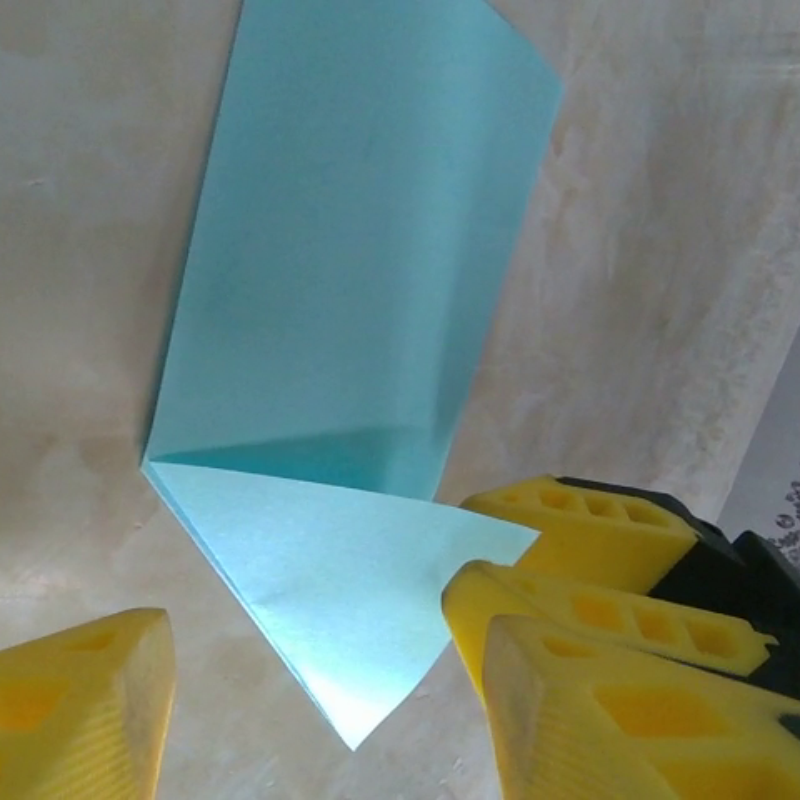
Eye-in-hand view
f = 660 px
### Is the arm lined up on the light-blue paper plane, give or take 3 centimetres? (yes/no)
no

### How far forward, along the gripper's axis, is the light-blue paper plane from the tips of the jaws? Measure in cm. No need to be exact. Spell it out.
seven centimetres

